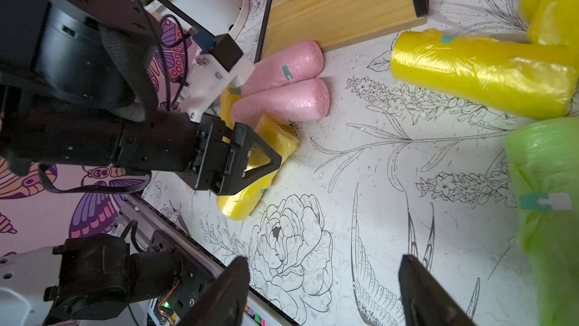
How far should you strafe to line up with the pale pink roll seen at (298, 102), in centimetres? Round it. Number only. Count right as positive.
-3
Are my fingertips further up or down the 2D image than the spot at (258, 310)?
Up
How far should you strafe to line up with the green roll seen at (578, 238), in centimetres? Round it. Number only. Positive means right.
15
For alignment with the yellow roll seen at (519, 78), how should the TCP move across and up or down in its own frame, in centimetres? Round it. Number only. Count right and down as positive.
(14, -5)
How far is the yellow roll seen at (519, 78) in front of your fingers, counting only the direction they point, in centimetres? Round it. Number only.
11
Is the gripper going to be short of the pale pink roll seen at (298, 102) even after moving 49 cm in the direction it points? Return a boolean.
False
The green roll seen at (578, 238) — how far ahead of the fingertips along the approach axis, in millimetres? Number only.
36
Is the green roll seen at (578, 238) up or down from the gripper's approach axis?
down
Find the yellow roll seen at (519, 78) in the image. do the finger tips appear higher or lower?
Lower
